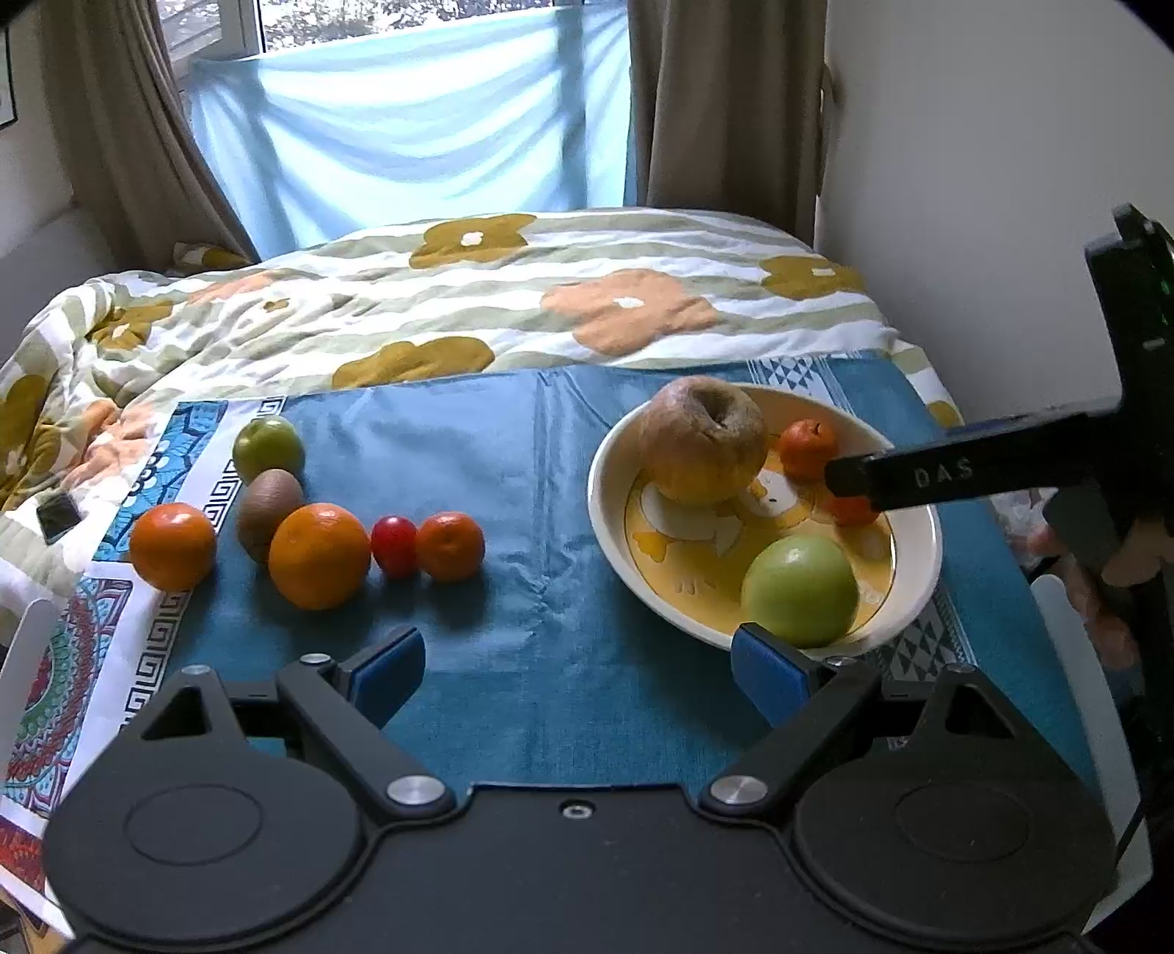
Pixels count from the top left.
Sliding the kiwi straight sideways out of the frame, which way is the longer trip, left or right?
right
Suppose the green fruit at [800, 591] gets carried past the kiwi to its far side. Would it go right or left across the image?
left
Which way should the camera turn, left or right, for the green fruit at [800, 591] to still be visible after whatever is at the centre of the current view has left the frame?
right
